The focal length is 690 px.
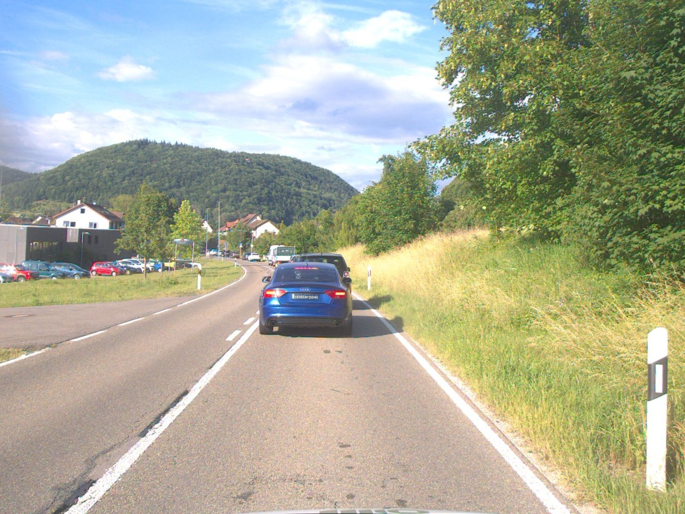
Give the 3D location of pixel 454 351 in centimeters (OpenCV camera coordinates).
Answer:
(168, 136, 1043)

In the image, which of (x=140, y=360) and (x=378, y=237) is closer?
(x=140, y=360)

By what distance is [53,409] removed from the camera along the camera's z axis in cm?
665

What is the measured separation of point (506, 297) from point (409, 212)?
37.5 metres

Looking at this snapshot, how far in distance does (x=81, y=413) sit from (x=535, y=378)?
507 centimetres

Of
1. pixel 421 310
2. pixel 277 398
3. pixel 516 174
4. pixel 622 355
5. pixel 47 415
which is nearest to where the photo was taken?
pixel 47 415

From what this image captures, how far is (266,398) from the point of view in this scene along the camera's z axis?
7252mm

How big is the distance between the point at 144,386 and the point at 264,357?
2.72 metres

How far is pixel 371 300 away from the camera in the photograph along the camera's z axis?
81.5ft

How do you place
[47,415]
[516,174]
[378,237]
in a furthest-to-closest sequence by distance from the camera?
[378,237]
[516,174]
[47,415]

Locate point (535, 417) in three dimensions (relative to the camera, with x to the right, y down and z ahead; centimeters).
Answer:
(172, 136, 618)

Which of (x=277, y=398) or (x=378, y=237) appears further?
(x=378, y=237)

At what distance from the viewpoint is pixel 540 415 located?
6187 mm

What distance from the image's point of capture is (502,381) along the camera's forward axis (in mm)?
7626

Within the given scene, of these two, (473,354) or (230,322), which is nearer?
(473,354)

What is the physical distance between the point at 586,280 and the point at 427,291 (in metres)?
8.02

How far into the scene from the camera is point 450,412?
6842 millimetres

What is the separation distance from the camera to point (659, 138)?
47.5ft

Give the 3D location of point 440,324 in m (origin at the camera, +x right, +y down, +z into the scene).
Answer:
(1.95, 1.28, 13.81)

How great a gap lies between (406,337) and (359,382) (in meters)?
4.98

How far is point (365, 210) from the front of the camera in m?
59.7

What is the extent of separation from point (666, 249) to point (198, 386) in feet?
30.2

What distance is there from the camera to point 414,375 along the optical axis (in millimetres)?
9007
